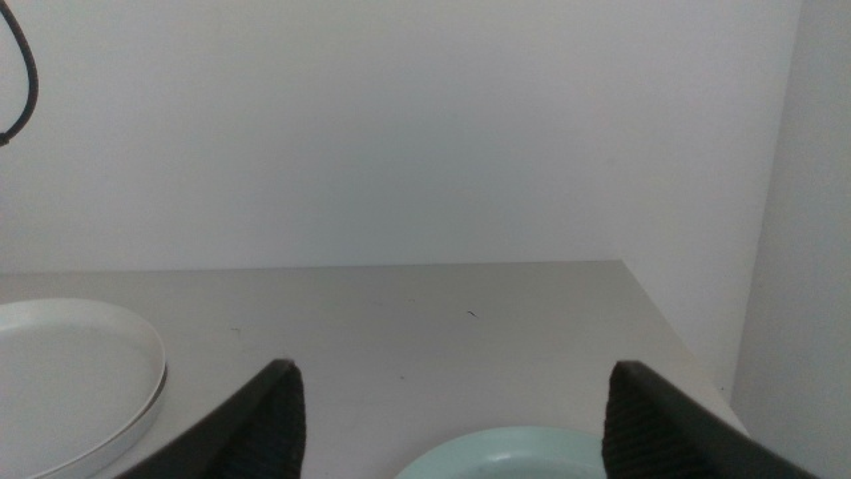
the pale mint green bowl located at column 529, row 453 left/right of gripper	Right
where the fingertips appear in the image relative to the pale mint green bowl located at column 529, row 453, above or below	Above
